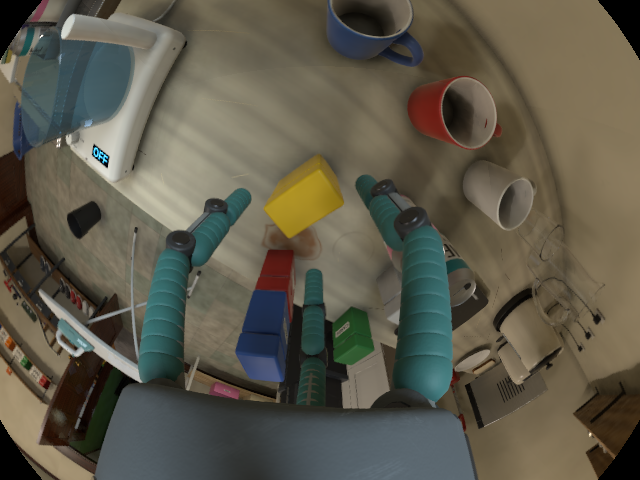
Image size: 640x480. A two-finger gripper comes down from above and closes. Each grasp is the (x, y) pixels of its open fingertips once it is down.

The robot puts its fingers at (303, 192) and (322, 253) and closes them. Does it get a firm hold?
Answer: No

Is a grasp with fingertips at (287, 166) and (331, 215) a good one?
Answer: Yes

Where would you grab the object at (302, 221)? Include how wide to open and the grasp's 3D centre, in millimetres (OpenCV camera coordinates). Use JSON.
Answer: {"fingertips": [[291, 160], [313, 228]], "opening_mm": 85, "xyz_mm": [-19, -48, 242]}

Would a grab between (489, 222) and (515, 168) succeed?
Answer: Yes

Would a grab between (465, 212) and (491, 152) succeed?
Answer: No

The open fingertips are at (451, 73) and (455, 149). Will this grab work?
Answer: Yes

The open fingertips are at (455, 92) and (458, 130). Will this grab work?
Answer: No

